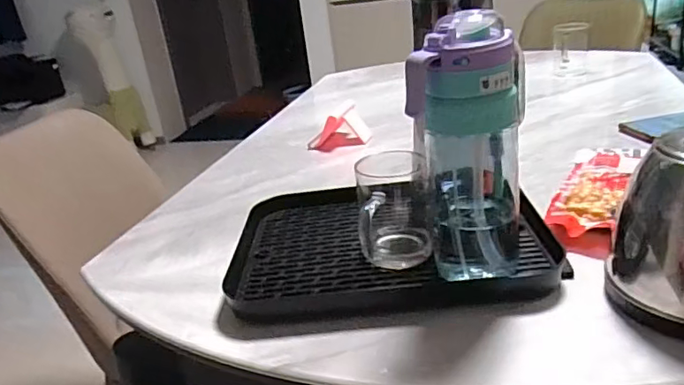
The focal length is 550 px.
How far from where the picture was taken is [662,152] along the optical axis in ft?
1.379

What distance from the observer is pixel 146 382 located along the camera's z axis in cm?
68.6

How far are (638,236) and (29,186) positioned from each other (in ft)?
3.536

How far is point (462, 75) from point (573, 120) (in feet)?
1.859

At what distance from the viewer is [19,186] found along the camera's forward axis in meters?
1.070

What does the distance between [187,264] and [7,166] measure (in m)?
0.627

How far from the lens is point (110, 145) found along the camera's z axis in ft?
4.212

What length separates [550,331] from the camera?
1.466 ft

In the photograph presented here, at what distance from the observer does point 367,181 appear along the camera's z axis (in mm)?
530

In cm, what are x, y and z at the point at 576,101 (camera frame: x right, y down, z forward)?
(42.4, -16.5, 99.6)

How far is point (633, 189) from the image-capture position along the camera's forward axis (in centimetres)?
44.5

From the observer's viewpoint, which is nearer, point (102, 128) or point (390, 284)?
point (390, 284)

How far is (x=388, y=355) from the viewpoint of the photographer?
1.486 feet

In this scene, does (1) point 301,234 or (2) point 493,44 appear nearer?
(2) point 493,44

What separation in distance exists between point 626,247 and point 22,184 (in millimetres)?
1064

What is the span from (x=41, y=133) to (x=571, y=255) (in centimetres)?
102.8

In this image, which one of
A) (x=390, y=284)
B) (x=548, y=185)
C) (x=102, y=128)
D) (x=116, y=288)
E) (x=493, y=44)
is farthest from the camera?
(x=102, y=128)

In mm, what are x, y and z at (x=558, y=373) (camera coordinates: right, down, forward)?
(163, 136, 413)

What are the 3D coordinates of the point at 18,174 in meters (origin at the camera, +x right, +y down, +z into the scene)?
(-0.626, -0.035, 1.065)

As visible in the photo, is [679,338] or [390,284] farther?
[390,284]

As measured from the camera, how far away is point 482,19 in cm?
43.1

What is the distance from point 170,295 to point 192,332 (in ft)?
0.267

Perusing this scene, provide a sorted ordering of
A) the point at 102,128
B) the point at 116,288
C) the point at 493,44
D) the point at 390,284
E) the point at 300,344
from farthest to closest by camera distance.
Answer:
1. the point at 102,128
2. the point at 116,288
3. the point at 390,284
4. the point at 300,344
5. the point at 493,44
